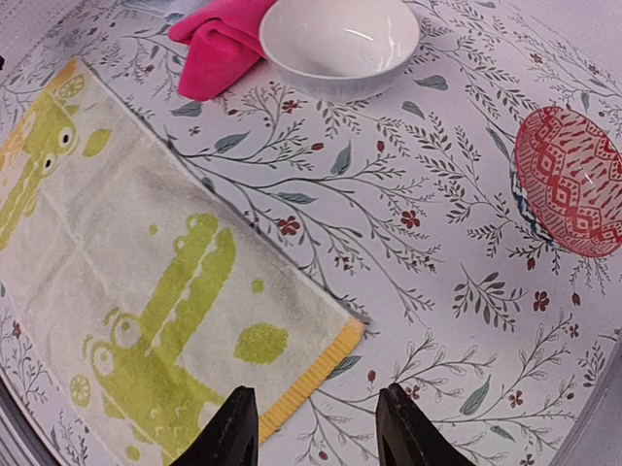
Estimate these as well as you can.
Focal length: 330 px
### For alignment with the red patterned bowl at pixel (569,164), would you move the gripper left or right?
right

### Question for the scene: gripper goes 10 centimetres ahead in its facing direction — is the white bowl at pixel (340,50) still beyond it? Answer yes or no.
yes

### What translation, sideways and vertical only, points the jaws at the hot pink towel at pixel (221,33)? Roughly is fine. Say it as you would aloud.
seven centimetres to the left; thirteen centimetres up

